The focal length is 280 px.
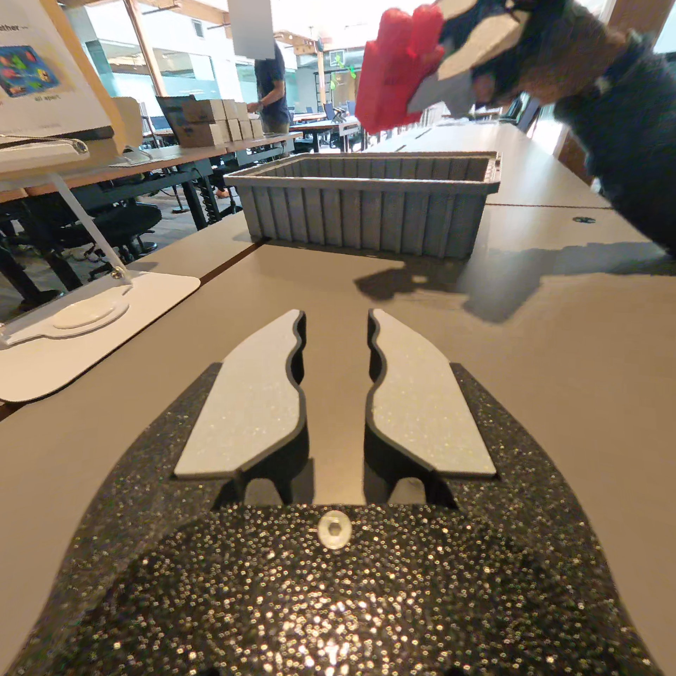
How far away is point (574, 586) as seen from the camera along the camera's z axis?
4.6cm

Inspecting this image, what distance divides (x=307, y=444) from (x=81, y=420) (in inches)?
9.58

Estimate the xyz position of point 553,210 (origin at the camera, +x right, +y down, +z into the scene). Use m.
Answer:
(0.419, -0.248, 0.551)

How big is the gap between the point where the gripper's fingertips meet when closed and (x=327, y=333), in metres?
0.149

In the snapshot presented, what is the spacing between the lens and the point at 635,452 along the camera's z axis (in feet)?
0.588

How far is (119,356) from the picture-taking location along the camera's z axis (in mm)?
280

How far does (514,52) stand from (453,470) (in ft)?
1.116

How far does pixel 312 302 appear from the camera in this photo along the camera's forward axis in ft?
1.115

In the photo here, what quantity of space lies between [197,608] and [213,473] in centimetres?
2.4

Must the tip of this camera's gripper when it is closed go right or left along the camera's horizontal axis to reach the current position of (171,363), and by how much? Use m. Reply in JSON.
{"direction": "left", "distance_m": 0.157}

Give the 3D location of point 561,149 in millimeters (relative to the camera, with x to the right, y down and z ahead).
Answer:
(1045, -882, 1327)

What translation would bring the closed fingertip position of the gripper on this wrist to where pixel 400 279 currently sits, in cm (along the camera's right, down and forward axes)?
(8.2, -6.5, 22.9)

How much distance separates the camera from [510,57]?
0.787 feet

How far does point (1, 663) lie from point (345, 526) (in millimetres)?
196

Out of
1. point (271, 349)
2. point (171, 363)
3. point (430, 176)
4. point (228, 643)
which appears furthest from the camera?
point (430, 176)

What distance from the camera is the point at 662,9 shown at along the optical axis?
39.63 inches

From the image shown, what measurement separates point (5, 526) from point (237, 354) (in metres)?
0.203

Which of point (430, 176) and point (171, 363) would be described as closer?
point (171, 363)

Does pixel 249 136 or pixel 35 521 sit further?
pixel 249 136

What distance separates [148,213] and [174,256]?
184.9cm

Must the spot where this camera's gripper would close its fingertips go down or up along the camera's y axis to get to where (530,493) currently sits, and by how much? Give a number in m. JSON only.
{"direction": "down", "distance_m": 0.043}

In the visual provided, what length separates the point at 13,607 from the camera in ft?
0.450

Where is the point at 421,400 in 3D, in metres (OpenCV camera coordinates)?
(0.023, 0.017, 0.079)

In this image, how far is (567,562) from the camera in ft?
0.158

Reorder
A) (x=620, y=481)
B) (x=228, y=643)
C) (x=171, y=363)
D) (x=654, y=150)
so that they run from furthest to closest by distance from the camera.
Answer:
1. (x=654, y=150)
2. (x=171, y=363)
3. (x=620, y=481)
4. (x=228, y=643)

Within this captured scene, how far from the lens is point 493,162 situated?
0.447m

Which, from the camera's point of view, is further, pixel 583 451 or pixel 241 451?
pixel 583 451
